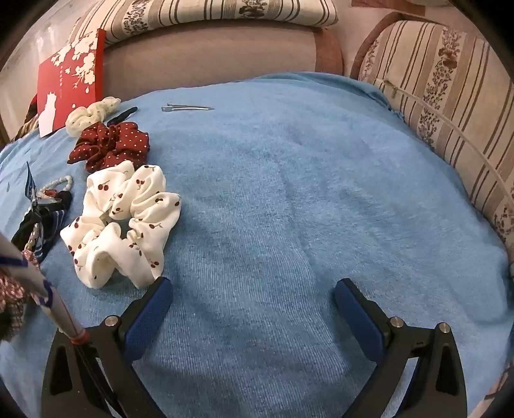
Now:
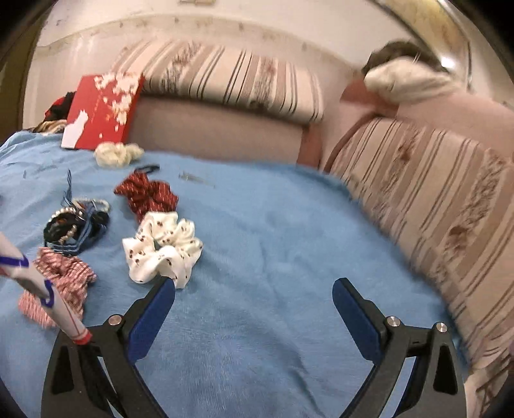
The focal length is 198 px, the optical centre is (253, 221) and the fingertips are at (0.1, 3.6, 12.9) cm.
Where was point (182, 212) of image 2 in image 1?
[159, 153]
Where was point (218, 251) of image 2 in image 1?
[213, 201]
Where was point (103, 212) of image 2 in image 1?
[65, 191]
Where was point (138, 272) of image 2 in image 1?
[83, 276]
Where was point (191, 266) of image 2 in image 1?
[160, 242]
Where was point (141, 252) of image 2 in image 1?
[80, 244]
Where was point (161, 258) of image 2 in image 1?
[95, 253]
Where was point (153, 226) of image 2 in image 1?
[95, 195]
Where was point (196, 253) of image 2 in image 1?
[168, 217]
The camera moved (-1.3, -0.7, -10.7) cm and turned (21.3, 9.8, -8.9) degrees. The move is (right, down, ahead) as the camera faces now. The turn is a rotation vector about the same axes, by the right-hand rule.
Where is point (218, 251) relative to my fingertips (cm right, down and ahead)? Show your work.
Same point in image 1: (213, 201)
Lens distortion: small
Corrected for the turn = (213, 201) rotated by (-21.3, -9.8, 8.9) degrees = (172, 267)
Parallax in x = 172 - 218 = -46 px
Pixels from centre = 172 - 253 = -81 px
Depth = (focal length · move right - pixels from centre · move ahead) / parallax = (198 · (-1.3) - (-81) · (-10.7)) / (-46) = (-257.4 - 866.7) / (-46) = -1124.1 / (-46) = 24.4 cm
Right of the camera ≈ -4.4 cm
Down from the camera ≈ 3.8 cm
Offset = (right, down, depth) - fingertips = (-4.4, 3.8, 24.4) - (0.1, 3.6, 12.9) = (-4.5, 0.2, 11.5) cm
Between the fingers? no
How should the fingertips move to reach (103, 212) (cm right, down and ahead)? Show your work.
Same point in image 1: (65, 191)
Lens distortion: too large to triangulate
Depth ≈ 21.7 cm
Right of the camera ≈ -21.0 cm
Down from the camera ≈ -1.2 cm
Offset = (right, down, depth) - fingertips = (-21.0, -1.2, 21.7) - (0.1, 3.6, 12.9) = (-21.1, -4.8, 8.8) cm
Between the fingers? no
